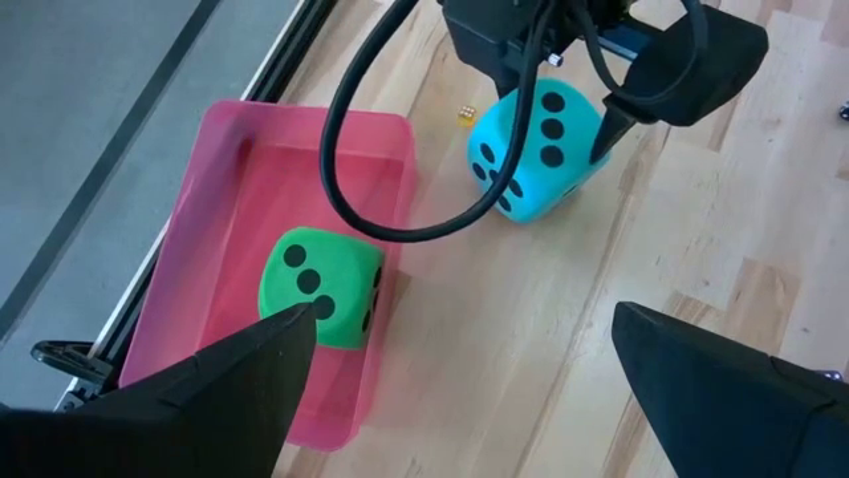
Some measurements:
- range to the pink tray at pixel (252, 193) from gripper tips (centimetres): 36
- the teal soft cube die at pixel (555, 167) L/R of the jaws: right
- the green die at pixel (323, 266) approach-axis distance ahead of gripper (centimetres): 18
- hand lateral shift for the green die at pixel (323, 266) (centimetres; count left as positive): 8
